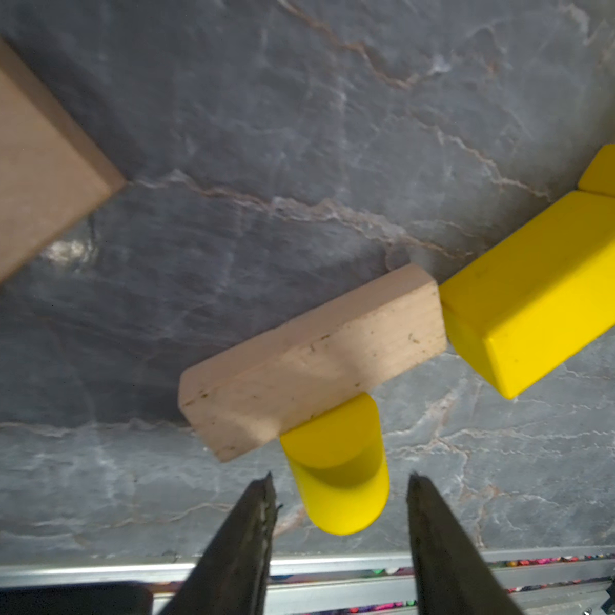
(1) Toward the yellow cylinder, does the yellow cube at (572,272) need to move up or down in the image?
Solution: Down
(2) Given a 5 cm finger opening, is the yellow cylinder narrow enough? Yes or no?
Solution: Yes
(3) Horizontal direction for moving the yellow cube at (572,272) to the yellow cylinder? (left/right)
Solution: Left
